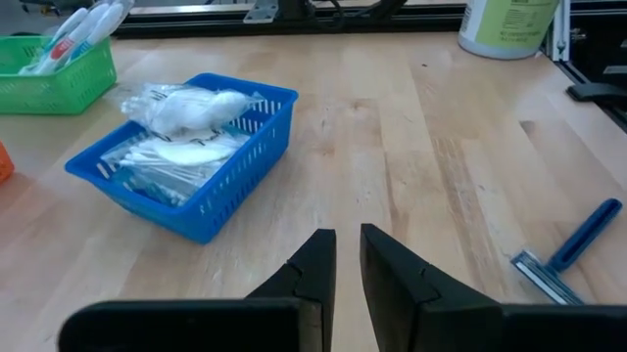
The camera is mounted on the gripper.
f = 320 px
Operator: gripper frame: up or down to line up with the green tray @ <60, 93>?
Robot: Up.
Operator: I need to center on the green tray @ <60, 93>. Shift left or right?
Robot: Left.
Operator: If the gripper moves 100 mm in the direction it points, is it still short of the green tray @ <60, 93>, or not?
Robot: Yep.
